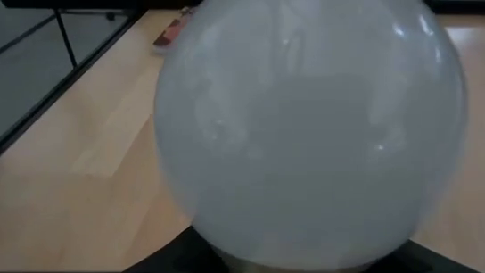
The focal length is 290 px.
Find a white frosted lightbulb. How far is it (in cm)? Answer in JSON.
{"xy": [312, 111], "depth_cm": 5.1}
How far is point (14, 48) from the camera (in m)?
2.277
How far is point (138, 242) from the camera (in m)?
0.200
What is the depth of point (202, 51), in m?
0.057
